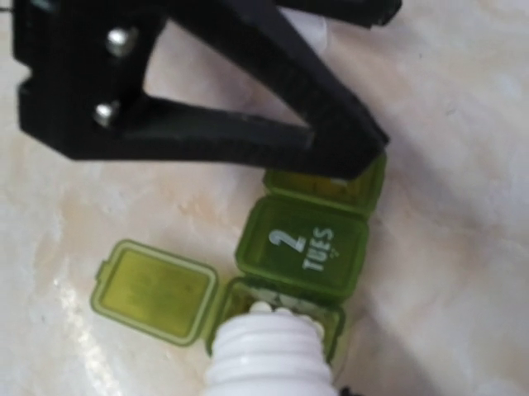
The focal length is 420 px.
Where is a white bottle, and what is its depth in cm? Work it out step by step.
Position in the image: (267, 351)
Opposite edges: (212, 349), (321, 349)
Size in the image = 321 - 212 = 109 px
True size ≈ 2.5 cm
Depth = focal length * true size / size in the image = 420 * 2.5 / 109 = 9.6 cm
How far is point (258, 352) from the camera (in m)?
0.088
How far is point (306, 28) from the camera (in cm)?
21.4
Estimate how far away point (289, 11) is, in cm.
22.1
